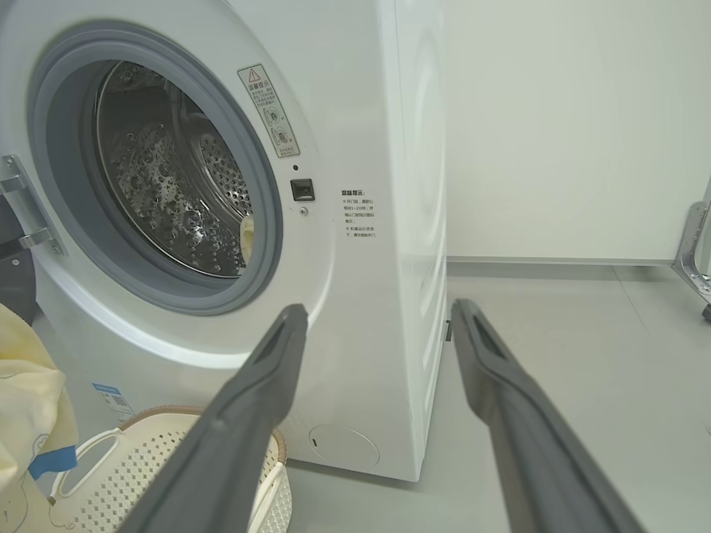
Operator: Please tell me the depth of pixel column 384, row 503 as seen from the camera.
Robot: 53.6 cm
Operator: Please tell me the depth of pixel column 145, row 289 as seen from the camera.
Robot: 52.1 cm
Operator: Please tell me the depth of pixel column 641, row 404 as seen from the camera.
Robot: 61.6 cm
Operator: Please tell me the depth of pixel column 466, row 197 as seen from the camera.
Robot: 88.2 cm
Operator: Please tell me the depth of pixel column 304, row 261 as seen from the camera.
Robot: 41.1 cm
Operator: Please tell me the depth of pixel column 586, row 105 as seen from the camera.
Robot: 72.5 cm
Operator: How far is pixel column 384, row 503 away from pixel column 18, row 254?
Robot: 60.9 cm
